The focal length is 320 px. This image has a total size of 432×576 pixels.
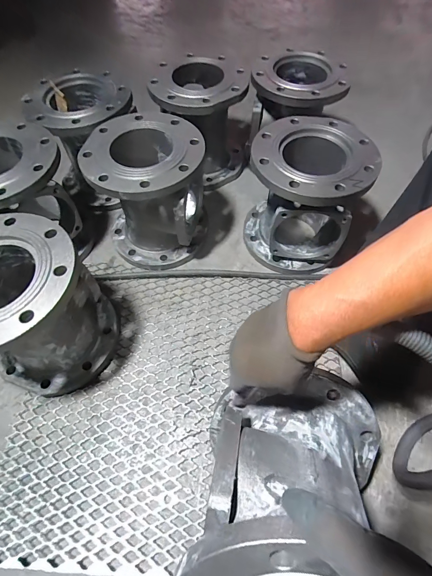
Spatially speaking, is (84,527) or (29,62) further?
(29,62)

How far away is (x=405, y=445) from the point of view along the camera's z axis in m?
0.531

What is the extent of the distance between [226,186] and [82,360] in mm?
610

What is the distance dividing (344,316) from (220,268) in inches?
19.87

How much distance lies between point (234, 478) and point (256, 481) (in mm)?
26

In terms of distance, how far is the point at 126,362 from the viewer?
2.175ft

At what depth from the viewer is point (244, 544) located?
0.799ft

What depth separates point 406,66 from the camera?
1171 millimetres

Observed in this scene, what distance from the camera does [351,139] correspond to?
643 millimetres

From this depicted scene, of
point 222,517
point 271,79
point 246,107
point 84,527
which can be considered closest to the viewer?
point 222,517

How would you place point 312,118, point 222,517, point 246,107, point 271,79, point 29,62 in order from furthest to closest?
1. point 29,62
2. point 246,107
3. point 271,79
4. point 312,118
5. point 222,517

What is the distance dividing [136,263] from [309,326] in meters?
0.574

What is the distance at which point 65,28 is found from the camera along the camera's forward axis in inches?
61.99

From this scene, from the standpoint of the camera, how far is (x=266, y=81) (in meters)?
0.757

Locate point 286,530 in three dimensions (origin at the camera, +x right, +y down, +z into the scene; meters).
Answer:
(0.053, 0.184, 0.242)

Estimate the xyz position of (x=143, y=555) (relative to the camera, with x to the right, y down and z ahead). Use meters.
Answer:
(-0.111, 0.412, 0.493)

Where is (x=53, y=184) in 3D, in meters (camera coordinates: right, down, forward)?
(-0.331, -0.210, 0.653)

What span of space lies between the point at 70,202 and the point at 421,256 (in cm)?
67.8

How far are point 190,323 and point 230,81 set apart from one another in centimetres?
57.6

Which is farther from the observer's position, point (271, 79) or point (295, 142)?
point (271, 79)

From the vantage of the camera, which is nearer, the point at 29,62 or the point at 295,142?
the point at 295,142

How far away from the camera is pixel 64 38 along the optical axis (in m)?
1.588

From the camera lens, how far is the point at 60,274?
0.475m
